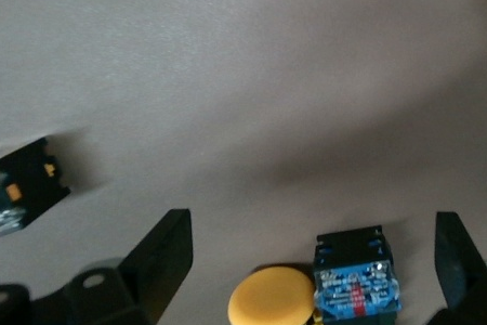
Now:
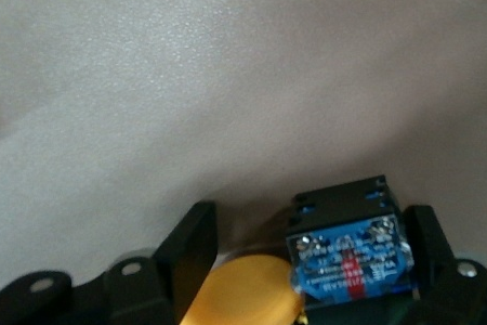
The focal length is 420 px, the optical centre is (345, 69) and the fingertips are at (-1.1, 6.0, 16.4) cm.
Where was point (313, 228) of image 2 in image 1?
[332, 266]
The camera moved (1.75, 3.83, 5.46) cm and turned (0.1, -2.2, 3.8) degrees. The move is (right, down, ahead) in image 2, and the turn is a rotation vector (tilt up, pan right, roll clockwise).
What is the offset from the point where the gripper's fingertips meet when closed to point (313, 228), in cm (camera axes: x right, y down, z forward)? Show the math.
Same point in image 1: (332, 266)
Lens distortion: small
Without the rotation = (332, 266) rotated by (-0.1, 2.2, -3.8) degrees = (361, 267)
Parallax in x = 361 - 313 = 48 px
Pixels from centre = 361 - 345 = 16 px
Depth = (focal length * move right - pixels from centre * move ahead) / parallax = (420 * 1.75 - 16 * 5.46) / 48 = (735 - 87.36) / 48 = 647.64 / 48 = 13.5 cm
Right of the camera = (x - centre x) * depth / focal length = (313 - 345) * 13.5 / 420 = -1.0 cm
Down from the camera = (y - centre y) * depth / focal length = (228 - 69) * 13.5 / 420 = 5.1 cm
Offset = (right, down, depth) - fingertips = (-1.0, 5.1, 13.5) - (-1.1, 6.0, 16.4) = (0.1, -0.9, -2.9) cm
Between the fingers? maybe
